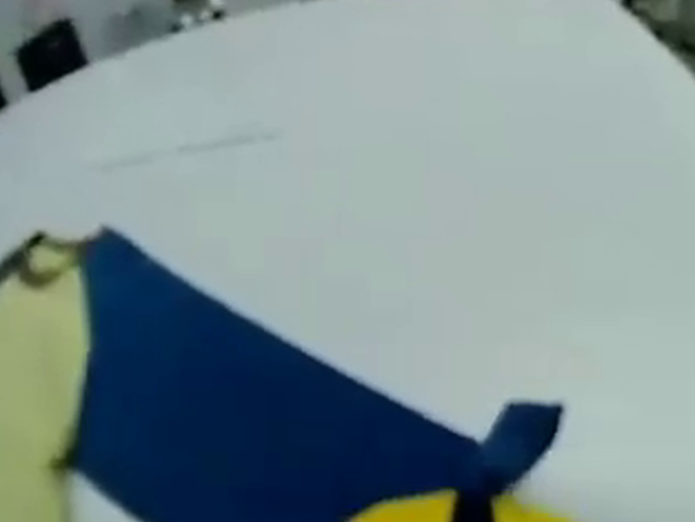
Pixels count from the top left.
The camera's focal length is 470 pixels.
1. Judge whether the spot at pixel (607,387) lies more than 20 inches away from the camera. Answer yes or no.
no
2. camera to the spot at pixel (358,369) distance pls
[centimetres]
around 23.5 centimetres
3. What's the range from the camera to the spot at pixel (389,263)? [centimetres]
around 28.4 centimetres
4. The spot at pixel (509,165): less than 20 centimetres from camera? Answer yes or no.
no
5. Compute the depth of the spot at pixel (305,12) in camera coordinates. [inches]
around 32.9 inches
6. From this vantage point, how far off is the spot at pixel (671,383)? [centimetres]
around 17.9 centimetres
